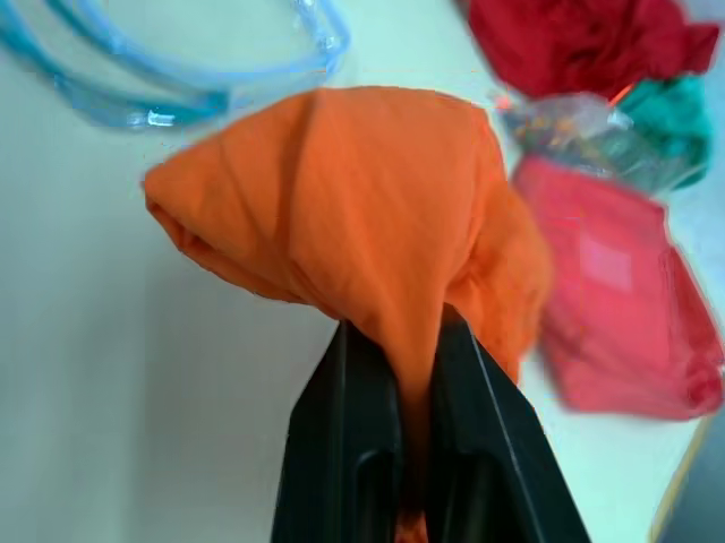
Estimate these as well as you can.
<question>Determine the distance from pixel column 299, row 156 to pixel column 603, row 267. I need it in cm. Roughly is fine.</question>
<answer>~37 centimeters.</answer>
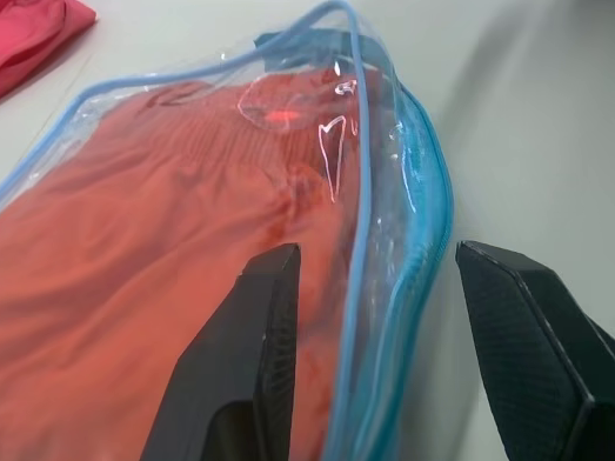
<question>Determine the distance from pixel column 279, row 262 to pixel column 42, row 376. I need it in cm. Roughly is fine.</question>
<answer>~12 centimeters.</answer>
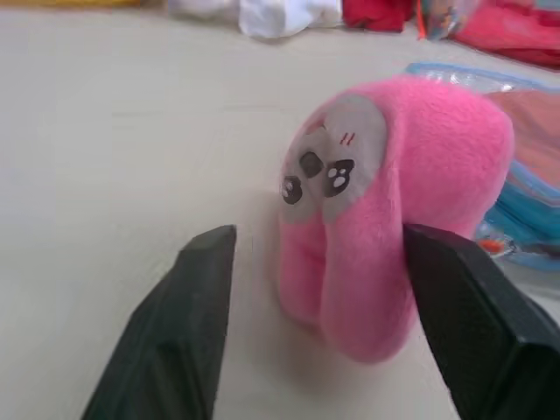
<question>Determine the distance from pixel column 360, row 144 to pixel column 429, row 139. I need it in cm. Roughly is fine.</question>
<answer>~2 centimeters.</answer>
